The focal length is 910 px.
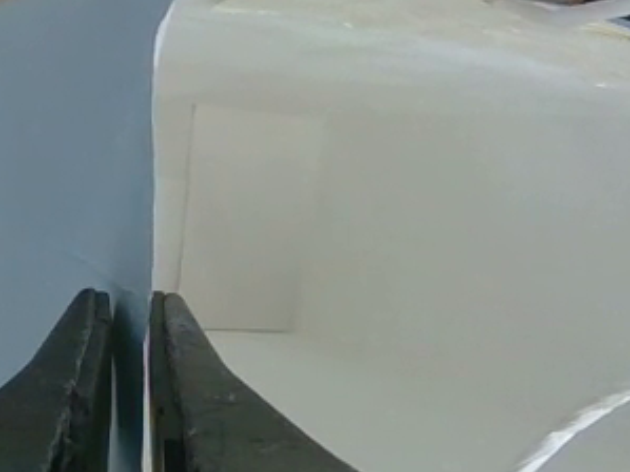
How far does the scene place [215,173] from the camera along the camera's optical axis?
1.216 feet

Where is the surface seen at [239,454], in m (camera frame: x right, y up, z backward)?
(-0.007, -0.019, -0.082)

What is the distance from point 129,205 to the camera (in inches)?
5.31

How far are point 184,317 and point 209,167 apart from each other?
0.245 m

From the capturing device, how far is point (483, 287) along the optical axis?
309 mm

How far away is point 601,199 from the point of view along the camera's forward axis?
0.275 meters

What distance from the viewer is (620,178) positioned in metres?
0.271

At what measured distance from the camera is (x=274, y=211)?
376 mm

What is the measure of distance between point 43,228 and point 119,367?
0.072 meters

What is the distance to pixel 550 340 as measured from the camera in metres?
0.298

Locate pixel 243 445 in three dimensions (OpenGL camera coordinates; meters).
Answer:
(-0.007, -0.019, -0.084)

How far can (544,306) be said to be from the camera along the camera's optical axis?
0.972ft

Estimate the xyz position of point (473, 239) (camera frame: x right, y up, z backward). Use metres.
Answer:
(0.048, -0.001, -0.307)

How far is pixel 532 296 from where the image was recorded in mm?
298
